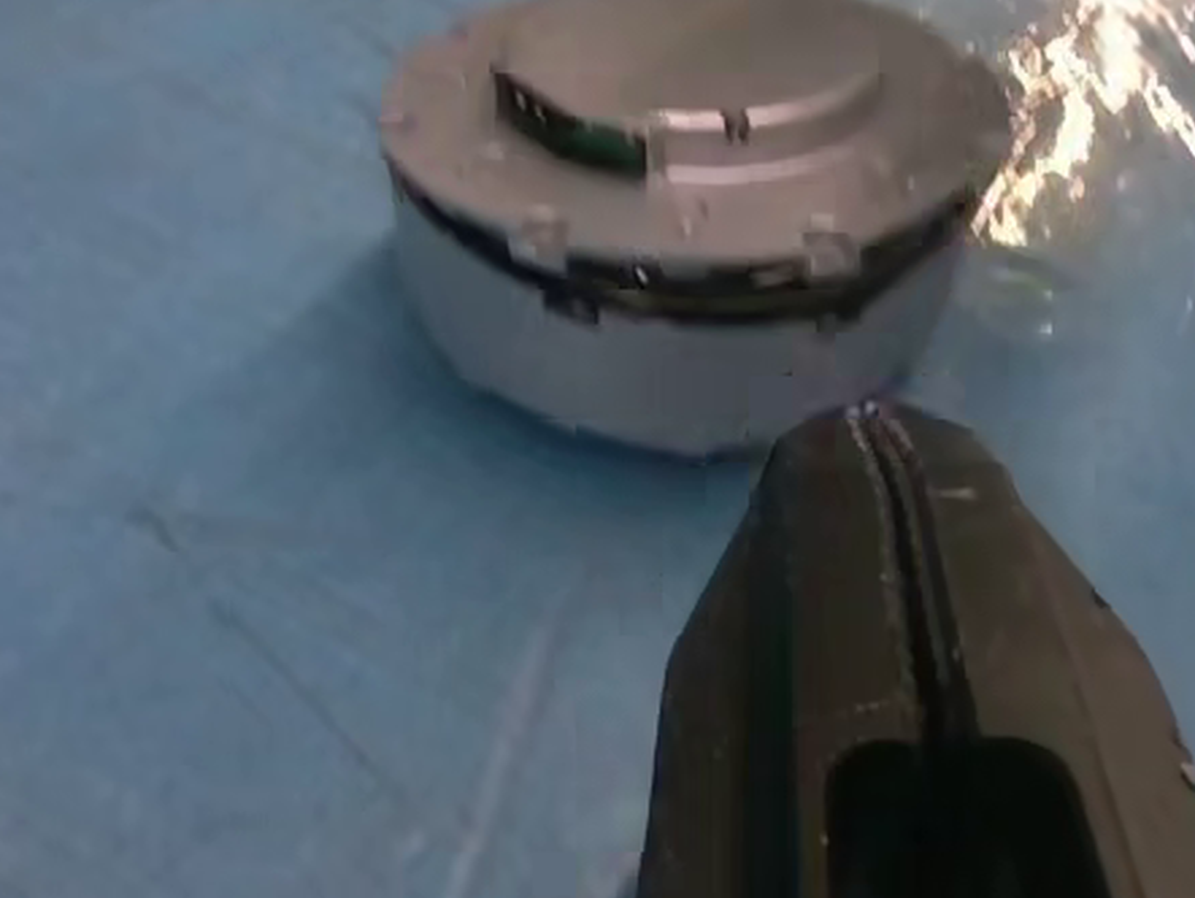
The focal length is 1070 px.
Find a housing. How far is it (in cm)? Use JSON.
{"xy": [696, 242], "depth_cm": 13.4}
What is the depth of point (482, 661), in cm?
13.9
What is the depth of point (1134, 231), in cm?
22.5
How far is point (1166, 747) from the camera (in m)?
0.062
